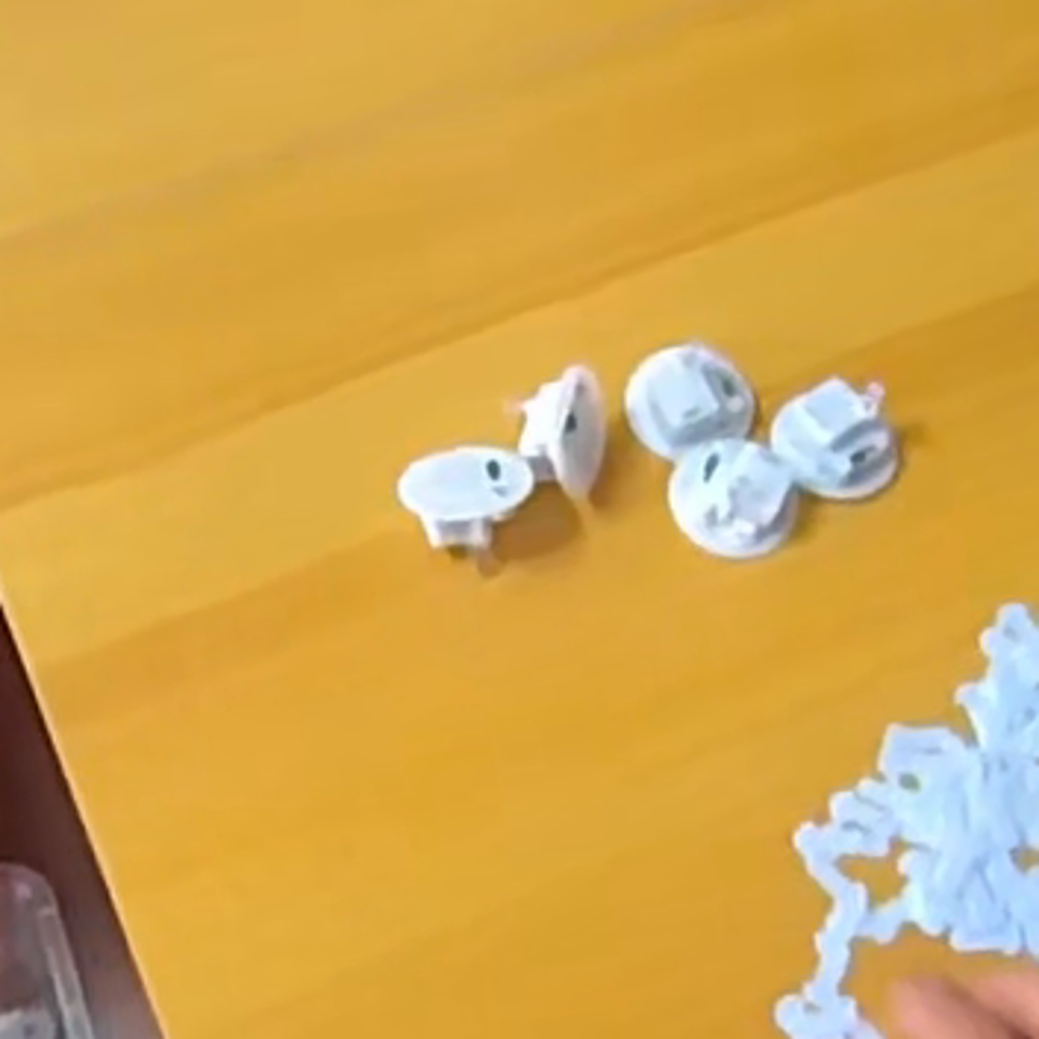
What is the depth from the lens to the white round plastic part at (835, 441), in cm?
47.5
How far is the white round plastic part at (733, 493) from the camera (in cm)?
47.1
